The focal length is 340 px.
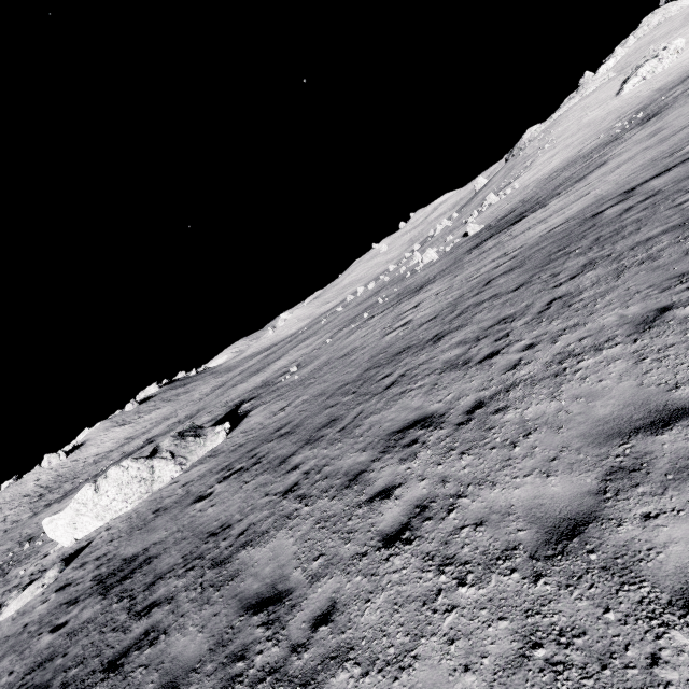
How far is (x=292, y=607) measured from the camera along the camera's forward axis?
190 inches

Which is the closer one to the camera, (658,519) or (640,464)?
(658,519)

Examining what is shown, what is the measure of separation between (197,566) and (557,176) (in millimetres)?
45256

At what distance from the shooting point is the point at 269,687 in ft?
12.9

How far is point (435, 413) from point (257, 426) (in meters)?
12.6

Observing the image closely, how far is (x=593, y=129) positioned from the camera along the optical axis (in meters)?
48.2

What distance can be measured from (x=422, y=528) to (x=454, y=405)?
2.91 metres

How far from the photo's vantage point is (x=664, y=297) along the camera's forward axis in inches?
232

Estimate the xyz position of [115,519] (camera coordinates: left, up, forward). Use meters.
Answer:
(11.15, -8.53, 16.80)

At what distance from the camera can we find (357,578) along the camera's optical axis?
180 inches

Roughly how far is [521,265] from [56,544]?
1097 inches

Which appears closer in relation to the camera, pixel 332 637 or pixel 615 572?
pixel 615 572

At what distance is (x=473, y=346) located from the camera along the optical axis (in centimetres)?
916

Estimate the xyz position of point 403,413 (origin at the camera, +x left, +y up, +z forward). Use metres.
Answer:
(-1.39, -1.64, 8.13)

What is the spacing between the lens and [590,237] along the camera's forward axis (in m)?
11.2

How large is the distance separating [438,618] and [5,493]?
87.3 meters

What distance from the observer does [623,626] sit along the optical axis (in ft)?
8.53

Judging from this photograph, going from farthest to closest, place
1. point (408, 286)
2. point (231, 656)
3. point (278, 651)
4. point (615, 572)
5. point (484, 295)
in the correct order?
point (408, 286), point (484, 295), point (231, 656), point (278, 651), point (615, 572)

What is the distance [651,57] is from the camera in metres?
55.7

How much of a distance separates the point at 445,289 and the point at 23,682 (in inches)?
787

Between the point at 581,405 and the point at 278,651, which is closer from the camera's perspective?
the point at 278,651

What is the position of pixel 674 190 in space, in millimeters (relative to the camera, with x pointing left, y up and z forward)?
(-9922, 4646, 10359)

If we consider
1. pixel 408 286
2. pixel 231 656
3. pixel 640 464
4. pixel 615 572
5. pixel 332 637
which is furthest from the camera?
pixel 408 286
